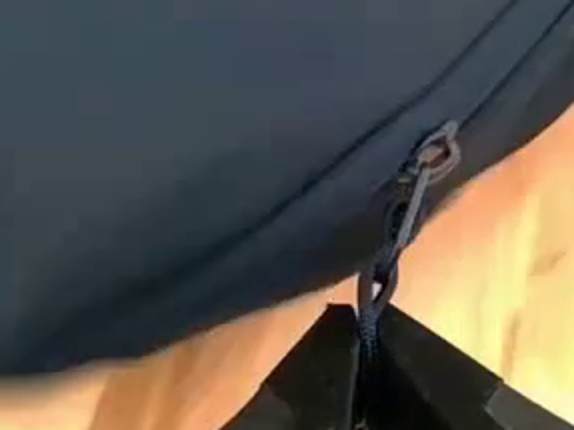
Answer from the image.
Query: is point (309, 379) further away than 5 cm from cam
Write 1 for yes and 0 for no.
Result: 1
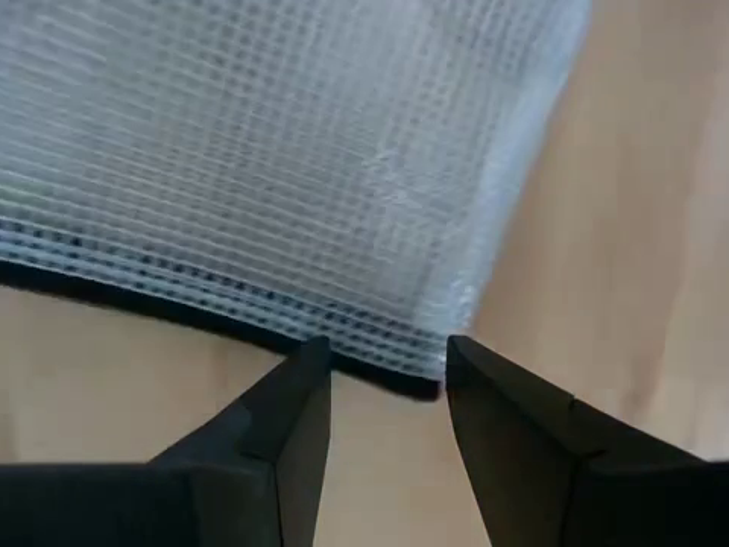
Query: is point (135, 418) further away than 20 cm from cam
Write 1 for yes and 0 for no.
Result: 0
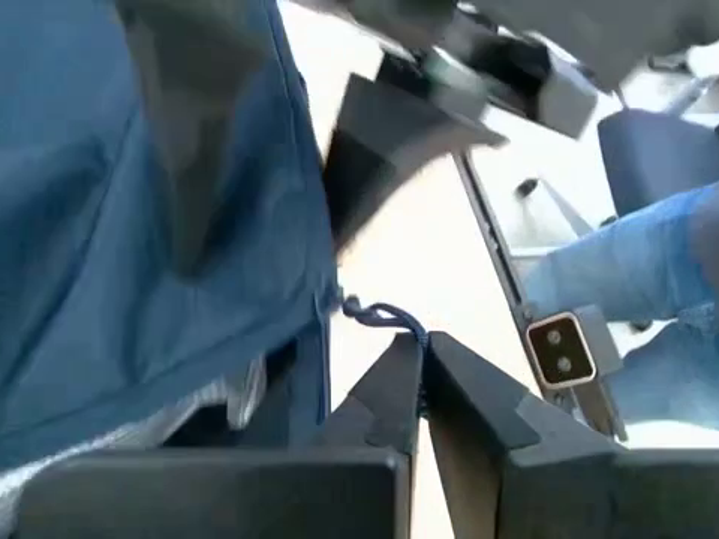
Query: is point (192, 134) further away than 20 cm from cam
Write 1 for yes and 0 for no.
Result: 0
